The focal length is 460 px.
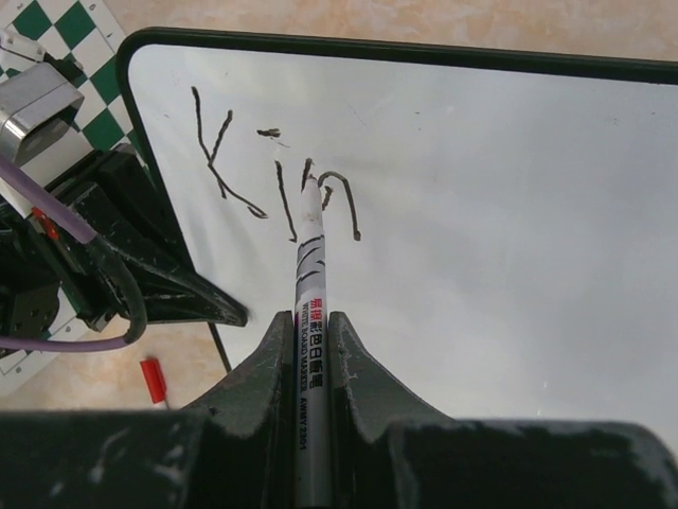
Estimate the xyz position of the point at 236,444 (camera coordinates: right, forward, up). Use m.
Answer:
(-0.010, 0.043, -0.018)

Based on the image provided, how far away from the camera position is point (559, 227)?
18.1 cm

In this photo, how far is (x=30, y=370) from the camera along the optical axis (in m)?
0.455

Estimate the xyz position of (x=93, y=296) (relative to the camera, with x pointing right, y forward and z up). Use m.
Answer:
(-0.149, 0.272, -0.025)

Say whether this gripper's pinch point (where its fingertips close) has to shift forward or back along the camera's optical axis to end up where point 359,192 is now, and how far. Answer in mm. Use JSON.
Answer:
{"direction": "forward", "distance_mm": 48}

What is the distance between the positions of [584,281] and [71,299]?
281 mm

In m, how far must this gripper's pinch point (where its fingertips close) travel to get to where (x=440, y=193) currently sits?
0.076

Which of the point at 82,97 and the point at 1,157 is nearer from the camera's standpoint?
the point at 1,157

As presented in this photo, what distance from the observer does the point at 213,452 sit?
0.114 ft

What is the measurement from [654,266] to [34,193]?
0.243 meters

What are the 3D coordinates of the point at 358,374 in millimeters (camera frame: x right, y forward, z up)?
(4, 91, -24)

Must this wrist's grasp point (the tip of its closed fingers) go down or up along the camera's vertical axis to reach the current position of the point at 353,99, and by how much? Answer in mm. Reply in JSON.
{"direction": "up", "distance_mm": 78}

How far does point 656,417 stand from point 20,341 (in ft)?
1.205

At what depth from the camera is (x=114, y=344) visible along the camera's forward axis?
0.262m

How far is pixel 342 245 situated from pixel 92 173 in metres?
0.143

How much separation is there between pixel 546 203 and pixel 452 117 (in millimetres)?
50

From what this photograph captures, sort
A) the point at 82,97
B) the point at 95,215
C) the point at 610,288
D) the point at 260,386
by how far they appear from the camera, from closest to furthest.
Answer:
the point at 260,386 → the point at 610,288 → the point at 82,97 → the point at 95,215

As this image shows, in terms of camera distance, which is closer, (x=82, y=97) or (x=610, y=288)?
(x=610, y=288)

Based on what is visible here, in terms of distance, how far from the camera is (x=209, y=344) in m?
0.417

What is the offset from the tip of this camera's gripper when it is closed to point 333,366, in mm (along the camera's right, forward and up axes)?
(6, -51, -2)

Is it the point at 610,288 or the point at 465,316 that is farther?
the point at 465,316

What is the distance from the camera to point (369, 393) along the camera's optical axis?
0.082 metres

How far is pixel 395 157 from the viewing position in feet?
0.590

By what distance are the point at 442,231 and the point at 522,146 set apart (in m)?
0.051

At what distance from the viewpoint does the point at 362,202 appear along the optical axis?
20.0cm

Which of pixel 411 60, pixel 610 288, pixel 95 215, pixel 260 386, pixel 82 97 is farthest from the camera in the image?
pixel 95 215

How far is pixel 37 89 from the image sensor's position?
0.666 feet
